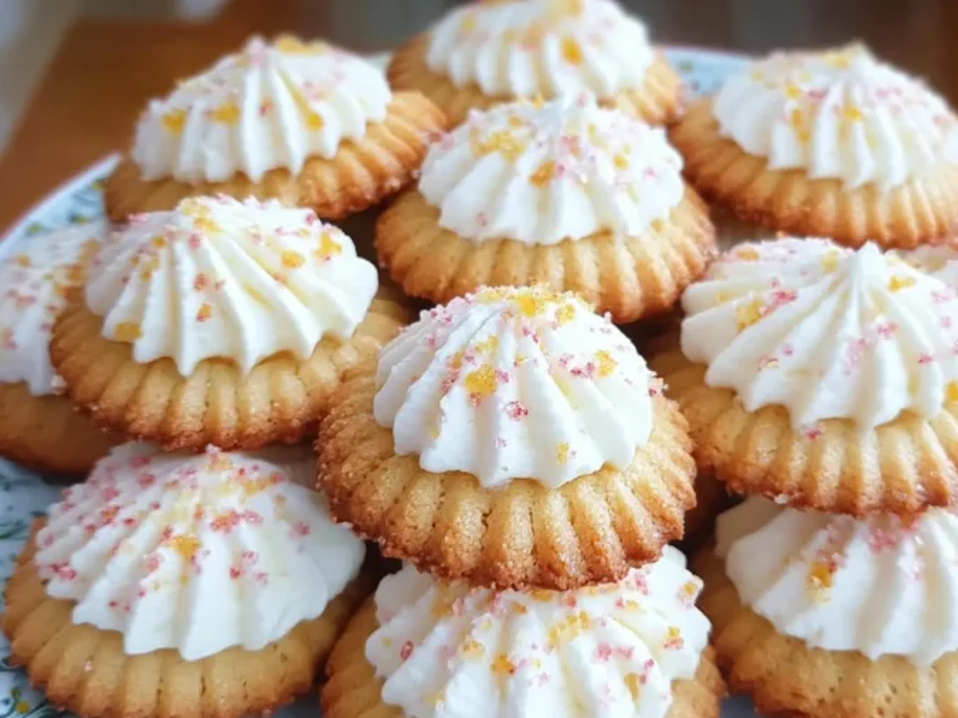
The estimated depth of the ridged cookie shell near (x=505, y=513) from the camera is 0.263 metres.
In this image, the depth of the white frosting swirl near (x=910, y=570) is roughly 0.285 metres.
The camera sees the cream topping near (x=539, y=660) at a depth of 0.269 metres.
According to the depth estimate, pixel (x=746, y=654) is 0.294 metres from the camera.
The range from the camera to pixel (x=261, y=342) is 0.292 metres.
